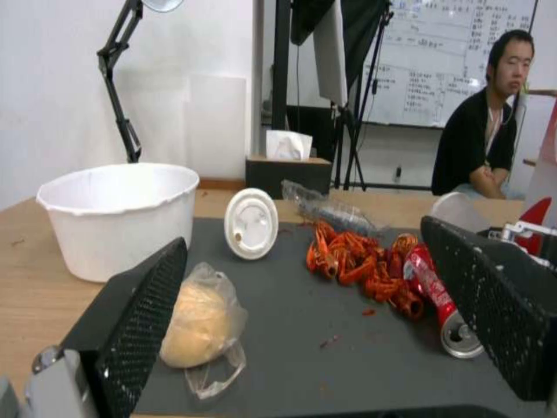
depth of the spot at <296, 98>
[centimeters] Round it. 271 centimeters.
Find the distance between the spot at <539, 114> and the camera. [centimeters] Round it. 262 centimeters.
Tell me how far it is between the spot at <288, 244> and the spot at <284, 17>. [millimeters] 609 millimeters.
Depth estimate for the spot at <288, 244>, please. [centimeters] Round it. 54 centimeters.
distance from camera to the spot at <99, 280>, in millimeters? 396 millimeters.
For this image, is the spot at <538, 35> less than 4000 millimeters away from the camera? Yes.
